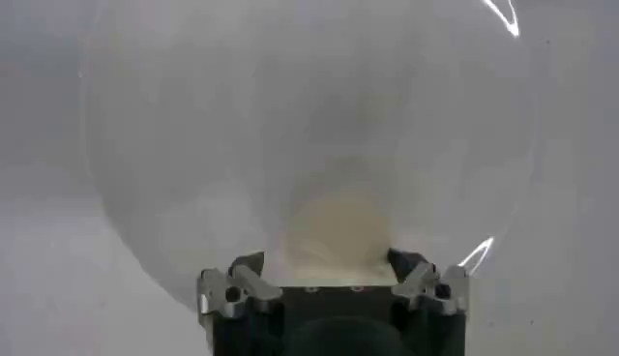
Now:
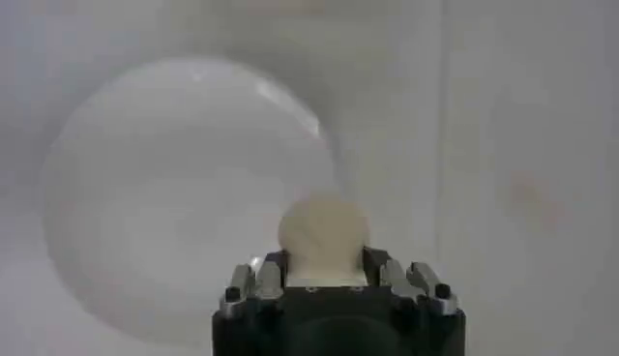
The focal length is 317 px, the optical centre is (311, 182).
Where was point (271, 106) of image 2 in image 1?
out of view
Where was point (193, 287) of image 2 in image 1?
[304, 255]
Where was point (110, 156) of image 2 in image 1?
[175, 45]
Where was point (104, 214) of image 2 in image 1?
[172, 139]
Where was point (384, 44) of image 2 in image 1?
out of view
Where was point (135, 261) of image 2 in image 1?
[220, 213]
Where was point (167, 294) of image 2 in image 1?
[267, 264]
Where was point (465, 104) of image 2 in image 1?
out of view
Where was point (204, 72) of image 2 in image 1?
out of view
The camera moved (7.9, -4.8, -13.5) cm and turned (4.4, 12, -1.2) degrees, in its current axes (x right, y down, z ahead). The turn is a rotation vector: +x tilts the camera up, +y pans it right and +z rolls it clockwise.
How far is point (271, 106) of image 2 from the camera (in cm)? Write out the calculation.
Same point in image 1: out of view, so can't triangulate
Depth ≈ 36.5 cm
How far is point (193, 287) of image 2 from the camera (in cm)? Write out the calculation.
Same point in image 1: (304, 255)
Lens distortion: small
With the camera's turn undone = (304, 255) rotated by (-4.4, -12, 1.2) degrees = (233, 283)
Shift in x = 233 - 193 = 40 px
Pixels from centre = 233 - 311 = -78 px
Depth = (focal length * move right - pixels from centre * move ahead) / shift = (317 * 7.9 - (-78) * (-13.5)) / 40 = (2504.3 - 1053) / 40 = 1451.3 / 40 = 36.3 cm
